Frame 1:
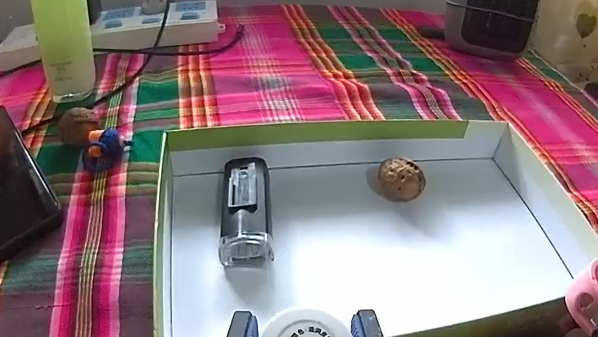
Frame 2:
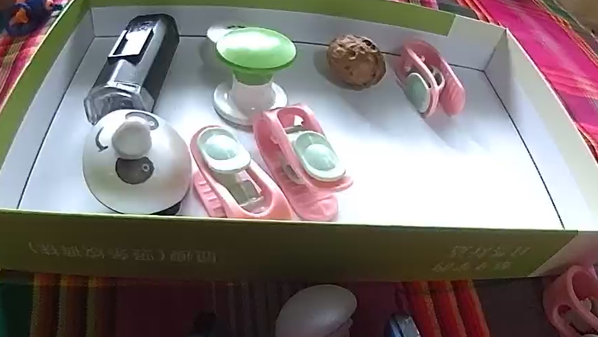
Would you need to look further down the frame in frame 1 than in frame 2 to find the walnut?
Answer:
yes
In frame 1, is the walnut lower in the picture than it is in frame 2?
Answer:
yes
